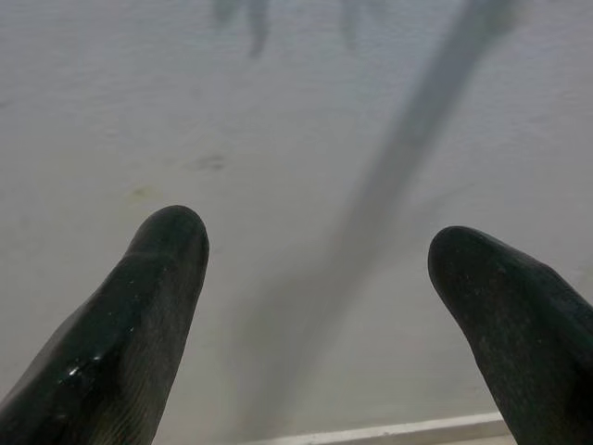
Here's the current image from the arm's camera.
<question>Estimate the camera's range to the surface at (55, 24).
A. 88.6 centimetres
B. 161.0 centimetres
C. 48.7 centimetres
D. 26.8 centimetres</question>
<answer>D</answer>
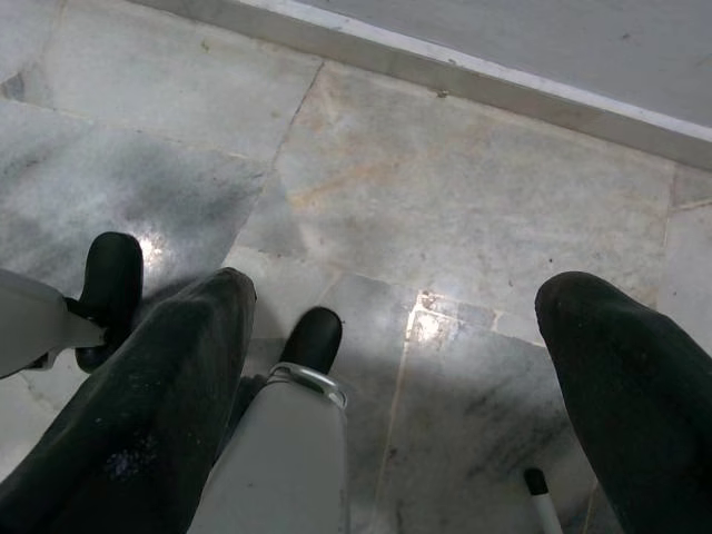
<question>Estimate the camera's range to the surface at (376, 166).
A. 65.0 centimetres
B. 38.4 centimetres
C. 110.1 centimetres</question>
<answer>A</answer>
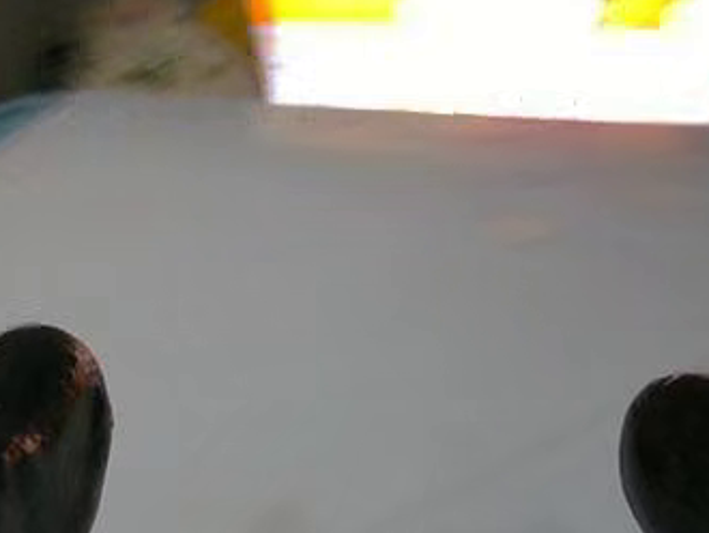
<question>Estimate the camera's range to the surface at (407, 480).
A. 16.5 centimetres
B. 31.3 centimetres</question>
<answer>B</answer>
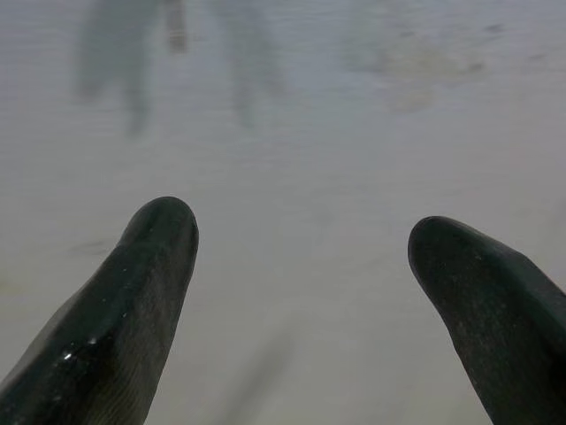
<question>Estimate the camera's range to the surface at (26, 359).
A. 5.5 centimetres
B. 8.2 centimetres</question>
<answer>A</answer>
